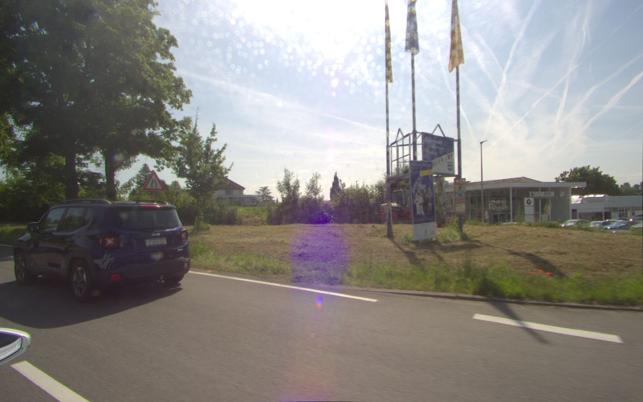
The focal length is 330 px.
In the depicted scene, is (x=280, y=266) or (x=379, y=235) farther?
(x=379, y=235)

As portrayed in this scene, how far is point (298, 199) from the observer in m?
29.6

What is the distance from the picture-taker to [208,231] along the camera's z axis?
1901cm

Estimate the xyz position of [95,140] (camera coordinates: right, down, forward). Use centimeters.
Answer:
(-1329, -377, 1933)

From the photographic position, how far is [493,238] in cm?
1355

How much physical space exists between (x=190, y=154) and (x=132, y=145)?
4.04 m

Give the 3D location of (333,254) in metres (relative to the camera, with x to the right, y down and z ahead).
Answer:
(0.37, 1.44, 10.39)

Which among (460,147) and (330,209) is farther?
(330,209)

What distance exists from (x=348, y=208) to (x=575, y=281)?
75.2 ft

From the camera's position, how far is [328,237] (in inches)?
607

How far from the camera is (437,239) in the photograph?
545 inches

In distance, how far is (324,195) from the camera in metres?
30.0

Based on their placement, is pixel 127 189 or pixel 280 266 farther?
pixel 127 189

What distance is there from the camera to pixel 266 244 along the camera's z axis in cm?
1220

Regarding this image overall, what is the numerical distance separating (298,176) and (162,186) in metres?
18.0

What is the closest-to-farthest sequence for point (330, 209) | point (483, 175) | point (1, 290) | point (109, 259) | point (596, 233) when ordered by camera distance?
point (109, 259), point (1, 290), point (596, 233), point (483, 175), point (330, 209)

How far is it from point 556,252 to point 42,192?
1597 inches

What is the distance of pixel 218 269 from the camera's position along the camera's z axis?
8.22 metres

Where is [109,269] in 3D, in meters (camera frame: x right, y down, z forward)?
(-3.15, 0.88, 4.88)

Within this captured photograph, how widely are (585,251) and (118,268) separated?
11776 millimetres

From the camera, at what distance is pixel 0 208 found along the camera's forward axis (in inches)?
1405

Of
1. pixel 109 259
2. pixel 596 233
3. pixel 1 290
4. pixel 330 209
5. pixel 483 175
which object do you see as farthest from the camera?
pixel 330 209

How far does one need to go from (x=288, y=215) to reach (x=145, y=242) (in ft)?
78.3
